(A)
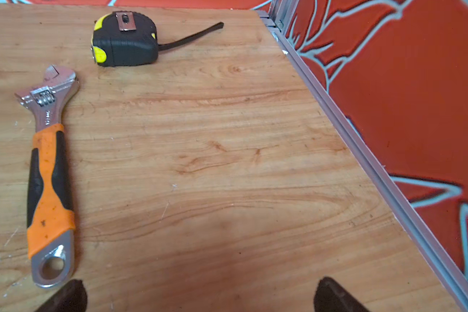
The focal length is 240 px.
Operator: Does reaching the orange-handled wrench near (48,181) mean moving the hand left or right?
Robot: Left.
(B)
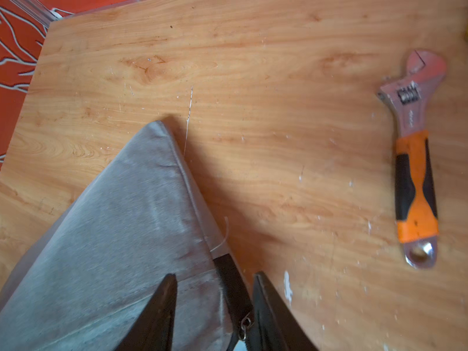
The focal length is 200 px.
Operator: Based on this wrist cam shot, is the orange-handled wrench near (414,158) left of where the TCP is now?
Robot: Nope.
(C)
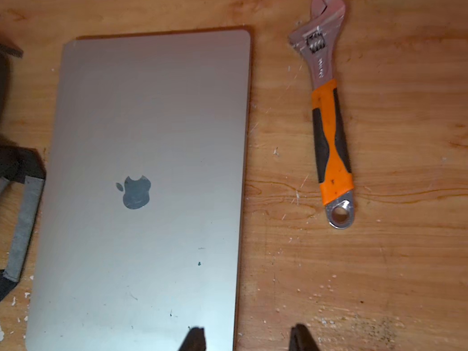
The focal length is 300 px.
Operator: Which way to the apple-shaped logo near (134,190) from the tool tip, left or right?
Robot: Left.
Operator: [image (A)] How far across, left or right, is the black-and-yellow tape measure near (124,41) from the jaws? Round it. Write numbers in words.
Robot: Left nine centimetres.
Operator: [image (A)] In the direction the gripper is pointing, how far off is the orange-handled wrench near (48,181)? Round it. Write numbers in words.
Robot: Nine centimetres.
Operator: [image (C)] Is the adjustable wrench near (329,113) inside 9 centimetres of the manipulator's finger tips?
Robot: Nope.
